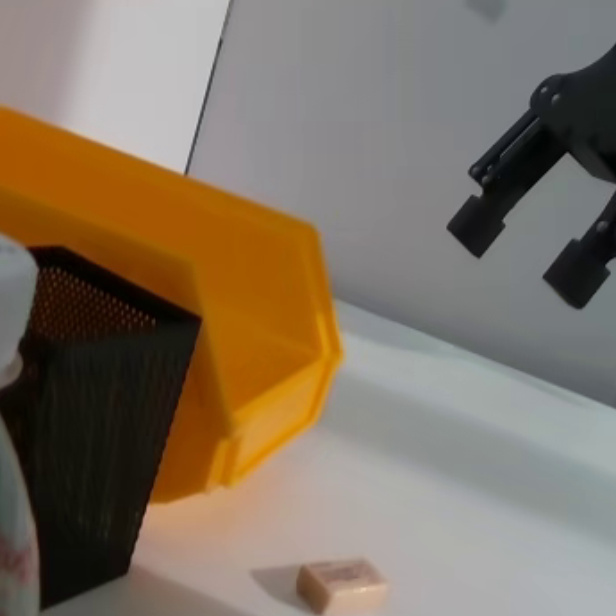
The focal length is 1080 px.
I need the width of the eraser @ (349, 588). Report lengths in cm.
about 2.2 centimetres
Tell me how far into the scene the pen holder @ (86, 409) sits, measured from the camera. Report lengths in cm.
about 35.3 centimetres
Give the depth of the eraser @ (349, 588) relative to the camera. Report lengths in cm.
about 43.6 centimetres
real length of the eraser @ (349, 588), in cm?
about 3.6 centimetres
